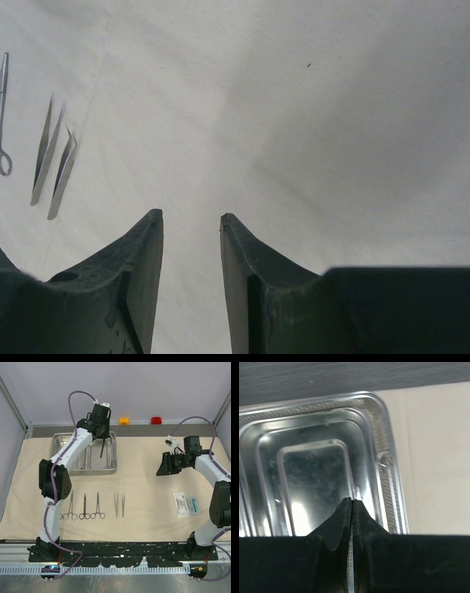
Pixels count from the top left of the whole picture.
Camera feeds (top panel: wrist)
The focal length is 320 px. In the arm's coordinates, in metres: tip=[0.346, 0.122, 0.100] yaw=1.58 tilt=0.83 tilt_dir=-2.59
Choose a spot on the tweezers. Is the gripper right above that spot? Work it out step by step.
Tweezers: pixel (46, 162)
Spot straight below the gripper: (251, 186)
Error right in the image ≈ -0.228 m
Error up in the image ≈ 0.002 m
Image right, in the arm's axes = (cos(yaw), sin(yaw)) = (cos(1.58), sin(1.58)) = (-0.009, 1.000)
Image up, in the arm's axes = (-sin(yaw), cos(yaw)) = (-1.000, -0.009)
Move = error right × image right + error up × image up = -0.228 × (-0.009, 1.000) + 0.002 × (-1.000, -0.009) = (0.000, -0.228) m
New position = tip + move = (0.346, 0.122) + (0.000, -0.228) = (0.346, -0.106) m
Distance to move = √(0.000² + (-0.228)²) = 0.228 m
Lined up (within 0.02 m)? 0.228 ≥ 0.02, so no
